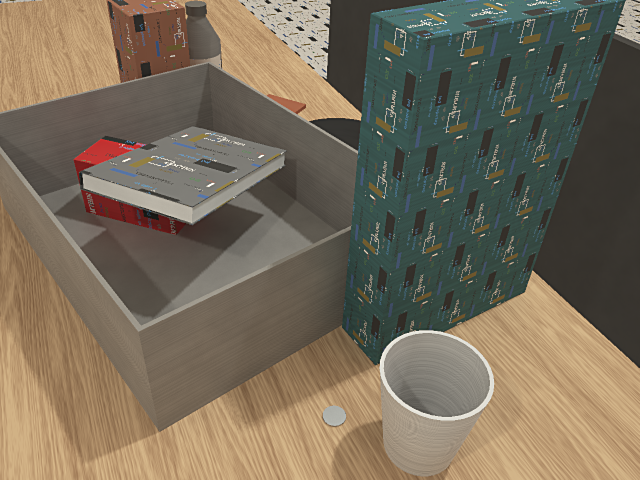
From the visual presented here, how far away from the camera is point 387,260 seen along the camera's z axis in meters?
0.481

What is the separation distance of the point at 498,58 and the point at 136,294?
0.415 metres

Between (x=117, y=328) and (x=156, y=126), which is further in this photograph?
(x=156, y=126)

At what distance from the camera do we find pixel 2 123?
67.2 cm

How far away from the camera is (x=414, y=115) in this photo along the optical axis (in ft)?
1.309

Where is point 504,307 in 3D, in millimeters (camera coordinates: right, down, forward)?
(194, 71, 625)

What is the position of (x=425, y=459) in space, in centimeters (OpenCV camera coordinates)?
(8.0, 16.6, 44.8)

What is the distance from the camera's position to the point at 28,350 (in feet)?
1.815

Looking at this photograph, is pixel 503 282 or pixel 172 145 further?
pixel 172 145

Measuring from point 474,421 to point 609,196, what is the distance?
0.657 m

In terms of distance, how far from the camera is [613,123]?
90.5 centimetres

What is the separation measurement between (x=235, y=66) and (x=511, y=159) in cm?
73.9

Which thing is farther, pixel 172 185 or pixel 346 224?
pixel 346 224

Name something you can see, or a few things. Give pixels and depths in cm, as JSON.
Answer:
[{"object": "coin", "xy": [334, 416], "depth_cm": 50.8}, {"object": "cup", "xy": [434, 389], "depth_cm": 49.3}]

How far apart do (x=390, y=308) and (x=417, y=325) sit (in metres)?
0.056

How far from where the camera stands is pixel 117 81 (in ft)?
3.389

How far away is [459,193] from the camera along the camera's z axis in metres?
0.477

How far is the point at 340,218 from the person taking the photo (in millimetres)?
697
